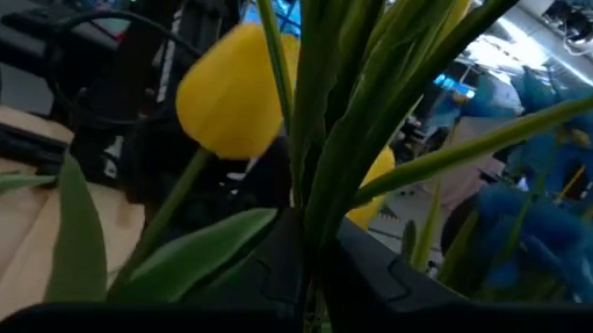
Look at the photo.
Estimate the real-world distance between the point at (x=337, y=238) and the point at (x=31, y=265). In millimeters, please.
431
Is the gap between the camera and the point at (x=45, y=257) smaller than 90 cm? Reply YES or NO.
YES
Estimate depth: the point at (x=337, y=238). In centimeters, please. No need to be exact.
9
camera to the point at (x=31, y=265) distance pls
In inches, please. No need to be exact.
15
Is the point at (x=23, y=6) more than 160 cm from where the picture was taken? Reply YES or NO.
NO
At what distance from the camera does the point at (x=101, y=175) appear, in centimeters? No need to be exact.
58
